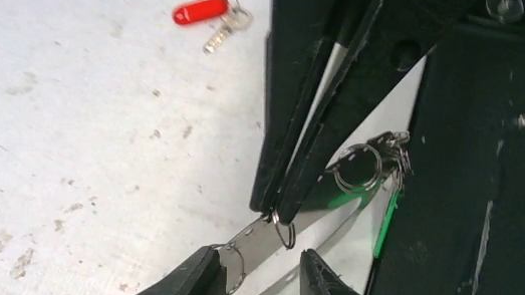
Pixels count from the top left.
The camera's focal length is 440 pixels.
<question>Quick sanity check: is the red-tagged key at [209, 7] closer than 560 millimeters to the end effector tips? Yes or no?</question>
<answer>Yes.</answer>
